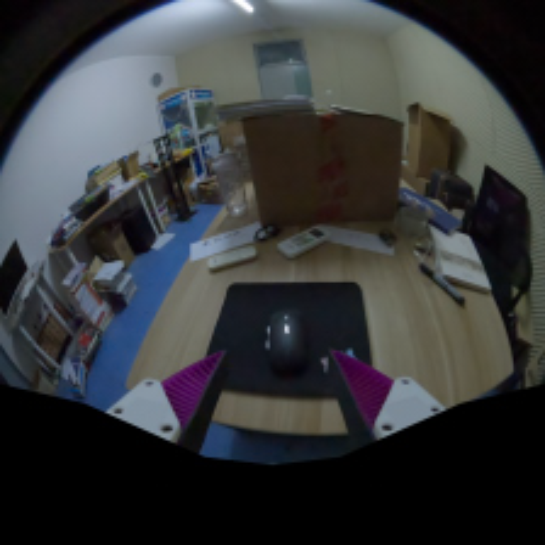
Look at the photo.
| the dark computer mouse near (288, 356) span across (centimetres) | 5.1 |
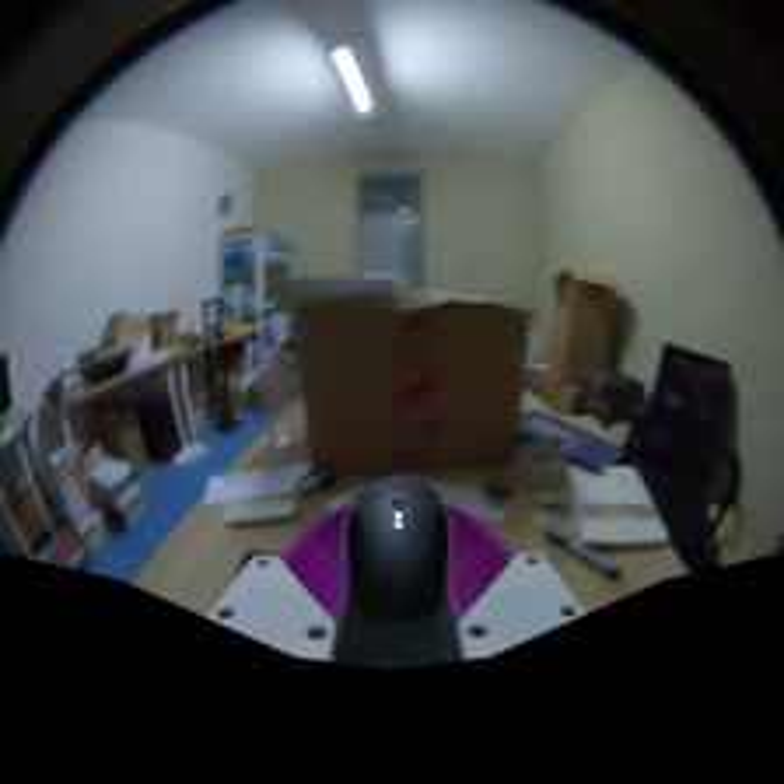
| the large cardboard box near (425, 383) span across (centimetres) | 38.5 |
